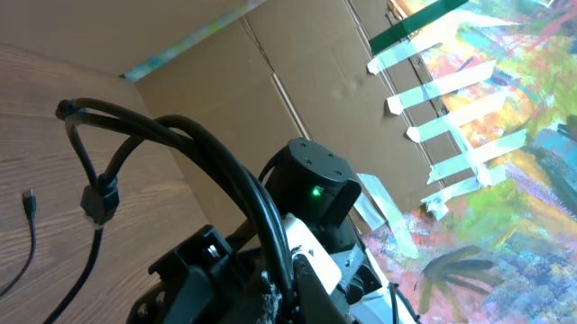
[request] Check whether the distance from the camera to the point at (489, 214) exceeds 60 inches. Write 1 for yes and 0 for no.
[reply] 0
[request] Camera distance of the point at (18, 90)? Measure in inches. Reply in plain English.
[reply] The camera is separated from the point at (18, 90) by 22.7 inches.
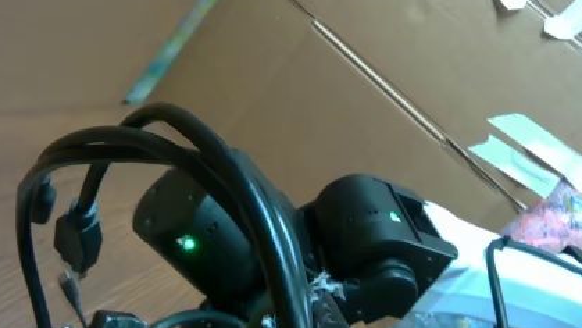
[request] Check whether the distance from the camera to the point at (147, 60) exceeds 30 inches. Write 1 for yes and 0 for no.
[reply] 1
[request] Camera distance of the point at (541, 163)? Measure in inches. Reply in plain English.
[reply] The camera is separated from the point at (541, 163) by 35.1 inches.
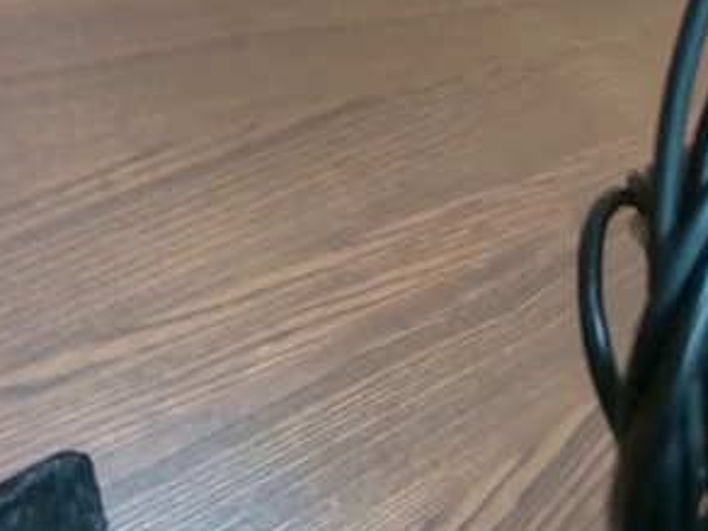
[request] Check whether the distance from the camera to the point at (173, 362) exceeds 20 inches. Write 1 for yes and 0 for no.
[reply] 0
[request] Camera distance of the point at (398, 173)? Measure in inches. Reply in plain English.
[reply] The camera is separated from the point at (398, 173) by 21.6 inches.
